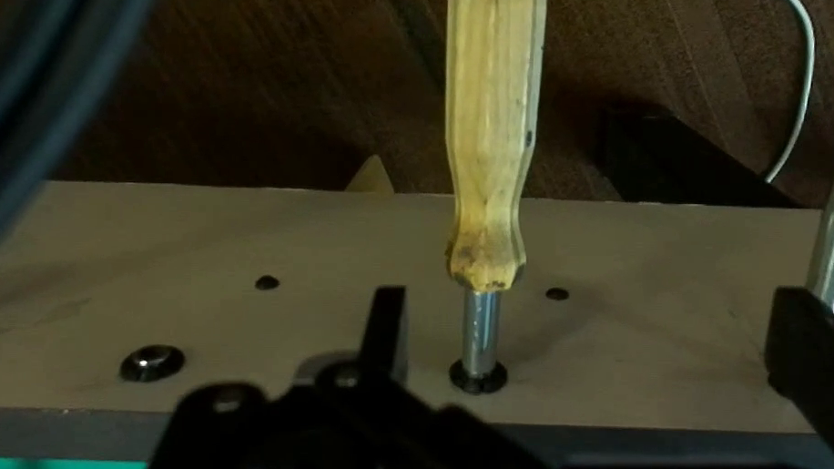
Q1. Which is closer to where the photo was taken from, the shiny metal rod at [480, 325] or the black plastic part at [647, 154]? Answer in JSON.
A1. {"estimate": "shiny metal rod"}

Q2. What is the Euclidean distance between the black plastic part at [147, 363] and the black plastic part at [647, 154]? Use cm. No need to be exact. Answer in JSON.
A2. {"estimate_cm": 69}

